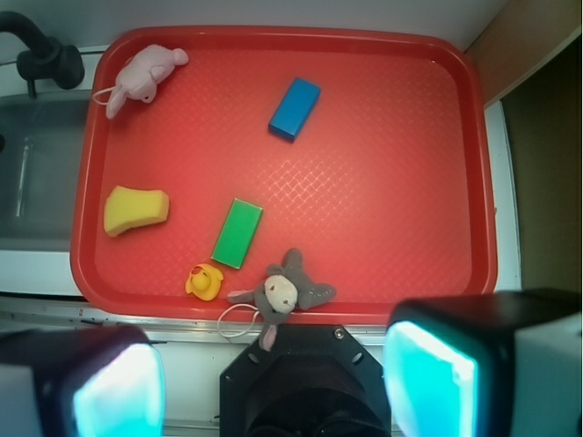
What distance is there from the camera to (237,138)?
0.301 metres

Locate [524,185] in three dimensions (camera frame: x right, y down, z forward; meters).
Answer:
(0.253, -0.039, 0.289)

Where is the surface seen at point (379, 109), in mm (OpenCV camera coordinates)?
(106, -117, 305)

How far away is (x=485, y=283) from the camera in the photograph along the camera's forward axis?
0.898 feet

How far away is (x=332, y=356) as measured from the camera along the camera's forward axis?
10.10 inches

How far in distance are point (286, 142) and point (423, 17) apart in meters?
0.194

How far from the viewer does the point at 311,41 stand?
12.14 inches

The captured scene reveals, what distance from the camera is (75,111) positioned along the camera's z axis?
30.9 cm

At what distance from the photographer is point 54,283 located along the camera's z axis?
0.926 feet

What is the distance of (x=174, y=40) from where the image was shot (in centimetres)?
30.9

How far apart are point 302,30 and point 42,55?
0.270m

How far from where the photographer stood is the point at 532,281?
0.280m

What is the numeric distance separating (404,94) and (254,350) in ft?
0.965

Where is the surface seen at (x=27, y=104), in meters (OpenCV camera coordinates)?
(-0.279, -0.133, 0.309)

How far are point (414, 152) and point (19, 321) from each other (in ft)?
1.423

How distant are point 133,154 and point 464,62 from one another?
35.8 centimetres

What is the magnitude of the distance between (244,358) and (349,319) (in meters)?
0.098

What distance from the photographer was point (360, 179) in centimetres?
29.6
